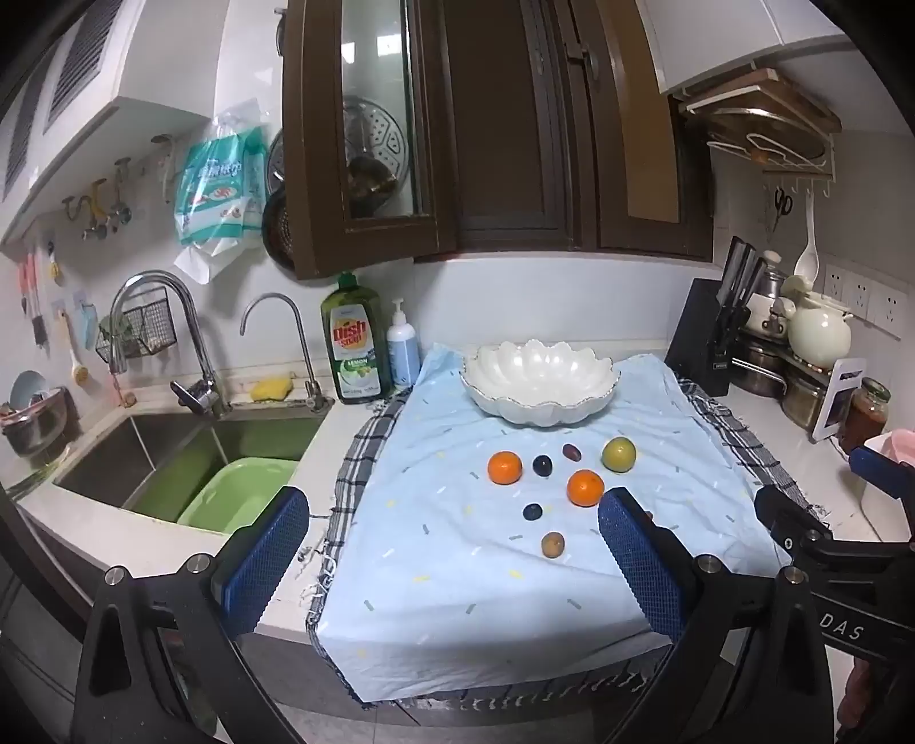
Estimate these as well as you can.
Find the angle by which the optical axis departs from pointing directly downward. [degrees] 67°.
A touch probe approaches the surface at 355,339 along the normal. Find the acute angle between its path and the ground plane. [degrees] 0°.
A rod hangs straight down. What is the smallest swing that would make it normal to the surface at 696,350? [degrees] 88°.
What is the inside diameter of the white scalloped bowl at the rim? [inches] 10.5 in.
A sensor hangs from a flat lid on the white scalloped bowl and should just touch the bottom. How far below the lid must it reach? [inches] 2.4 in.
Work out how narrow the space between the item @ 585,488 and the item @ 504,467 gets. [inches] 2.7 in.
